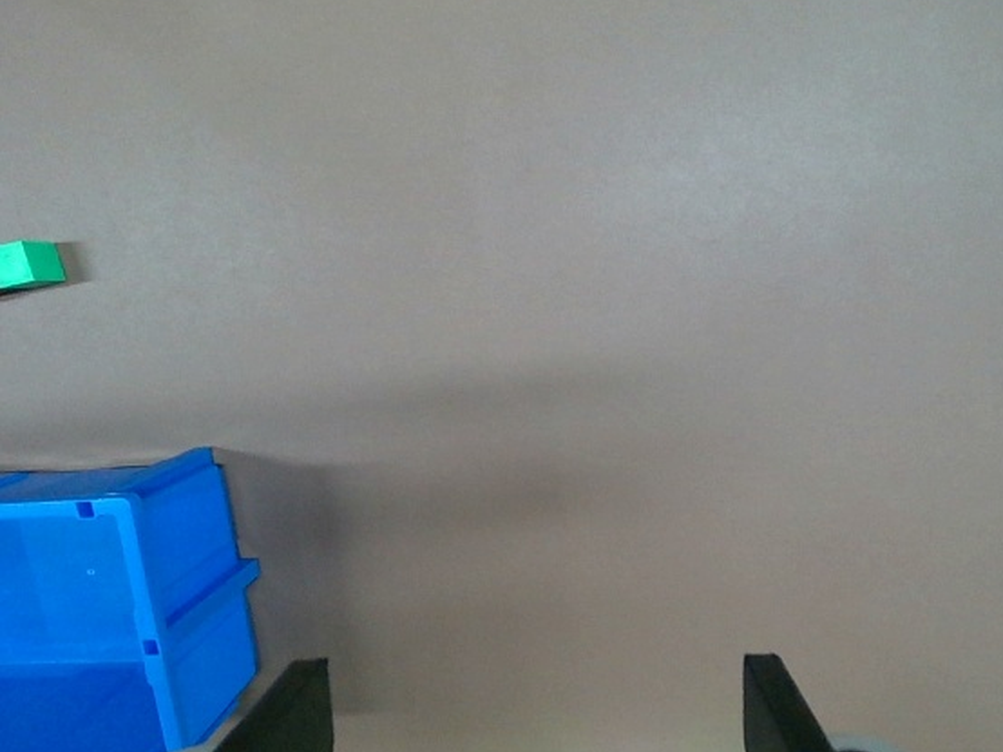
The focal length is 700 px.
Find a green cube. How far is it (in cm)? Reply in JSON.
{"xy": [29, 265], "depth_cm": 58.9}
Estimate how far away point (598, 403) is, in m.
0.625
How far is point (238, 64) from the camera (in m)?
0.586
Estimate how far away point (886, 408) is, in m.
0.603
